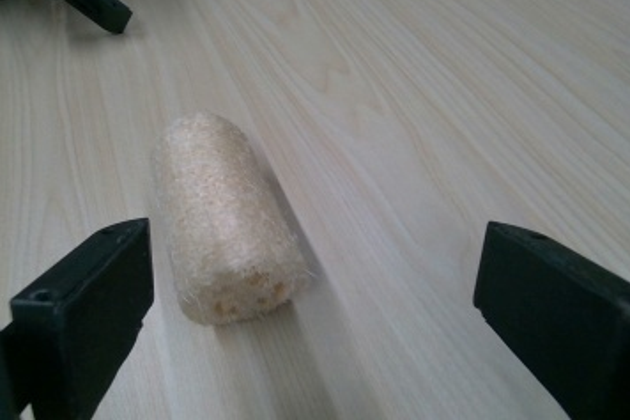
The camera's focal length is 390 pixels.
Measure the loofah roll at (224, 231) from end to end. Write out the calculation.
True size ≈ 8.6 cm
Opposite edges: (187, 118), (253, 316)
Size in the image = √((253 - 187)² + (316 - 118)²) = 209 px
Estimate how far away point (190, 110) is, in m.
0.23
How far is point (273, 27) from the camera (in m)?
0.28
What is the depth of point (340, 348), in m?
0.15
